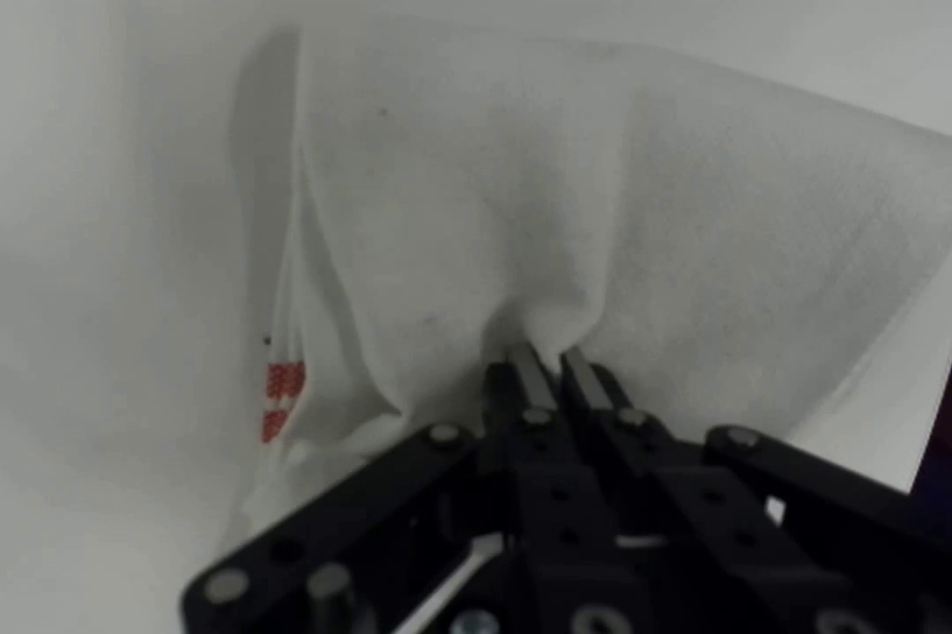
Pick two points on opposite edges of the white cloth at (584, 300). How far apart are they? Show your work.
True size ≈ 14.7 cm
Opposite edges: (283, 266), (880, 334)
Size in pixels = sqrt((880 - 283)^2 + (334 - 266)^2) = 601 px
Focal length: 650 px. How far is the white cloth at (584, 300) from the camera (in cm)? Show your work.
Depth = focal length * true size / size in pixels = 650 * 14.7 / 601 = 15.9 cm
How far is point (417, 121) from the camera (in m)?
0.148
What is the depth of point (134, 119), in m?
0.156
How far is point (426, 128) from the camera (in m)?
0.148
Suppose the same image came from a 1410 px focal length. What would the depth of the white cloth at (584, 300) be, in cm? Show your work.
Depth = focal length * true size / size in pixels = 1410 * 14.7 / 601 = 34.5 cm
